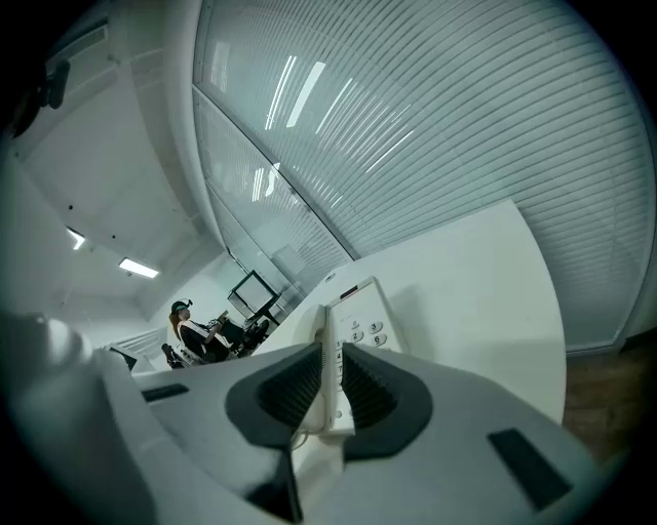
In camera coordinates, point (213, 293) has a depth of 143 inches.
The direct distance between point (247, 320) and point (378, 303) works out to 93 inches.
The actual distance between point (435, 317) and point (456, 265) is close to 5 inches.
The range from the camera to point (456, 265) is 10 inches.
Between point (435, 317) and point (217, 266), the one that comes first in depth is point (435, 317).
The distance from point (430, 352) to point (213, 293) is 192 inches.
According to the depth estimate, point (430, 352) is 6 inches from the camera.
